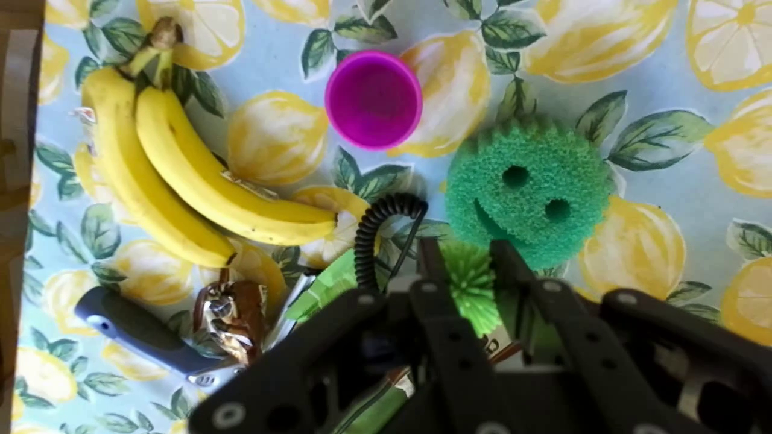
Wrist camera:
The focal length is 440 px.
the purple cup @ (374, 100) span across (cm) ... 6.0
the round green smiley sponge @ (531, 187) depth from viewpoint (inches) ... 10.4
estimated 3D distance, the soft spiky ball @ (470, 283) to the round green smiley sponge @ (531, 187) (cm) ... 12.5
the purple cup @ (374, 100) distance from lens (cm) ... 29.0
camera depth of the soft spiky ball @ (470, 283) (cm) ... 16.2
